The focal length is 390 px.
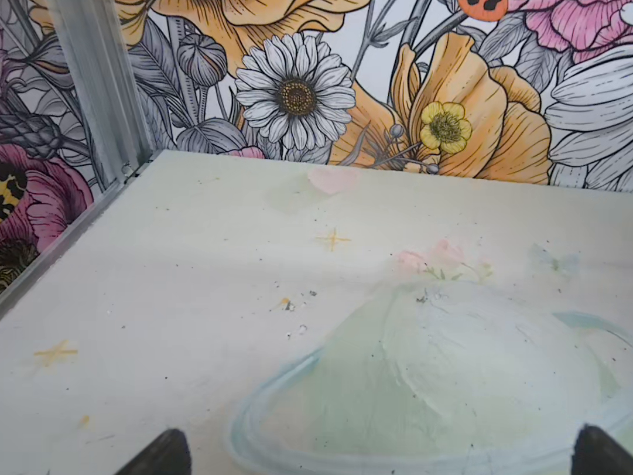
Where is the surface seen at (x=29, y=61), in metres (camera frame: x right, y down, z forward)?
(-0.236, -0.140, 0.378)

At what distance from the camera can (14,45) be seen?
36.3 centimetres

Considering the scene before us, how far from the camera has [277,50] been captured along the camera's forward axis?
16.40 inches

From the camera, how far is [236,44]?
421mm

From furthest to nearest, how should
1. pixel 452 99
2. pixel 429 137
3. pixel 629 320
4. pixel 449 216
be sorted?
1. pixel 429 137
2. pixel 452 99
3. pixel 449 216
4. pixel 629 320

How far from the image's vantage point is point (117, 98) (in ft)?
1.47

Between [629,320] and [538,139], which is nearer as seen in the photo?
[629,320]

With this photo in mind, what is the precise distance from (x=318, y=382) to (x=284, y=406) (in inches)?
0.91

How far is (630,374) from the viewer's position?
233mm

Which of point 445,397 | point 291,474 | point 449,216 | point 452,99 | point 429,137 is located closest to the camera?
point 291,474

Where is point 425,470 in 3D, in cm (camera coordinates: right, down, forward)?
(5.8, 11.4, 20.2)

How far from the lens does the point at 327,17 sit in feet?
1.27

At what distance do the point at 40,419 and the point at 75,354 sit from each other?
3.9 centimetres

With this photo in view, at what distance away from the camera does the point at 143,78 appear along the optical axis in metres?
0.46

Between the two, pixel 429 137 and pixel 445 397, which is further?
pixel 429 137

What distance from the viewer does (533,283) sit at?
11.71 inches

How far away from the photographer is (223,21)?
41.0 cm

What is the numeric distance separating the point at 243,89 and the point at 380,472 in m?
0.38

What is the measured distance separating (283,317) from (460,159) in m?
0.29

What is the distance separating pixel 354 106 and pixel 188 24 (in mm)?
179

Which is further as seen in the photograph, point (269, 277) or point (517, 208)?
point (517, 208)

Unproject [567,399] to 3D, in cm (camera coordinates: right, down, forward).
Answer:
(15.5, 9.4, 22.4)

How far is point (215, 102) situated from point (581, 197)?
416mm
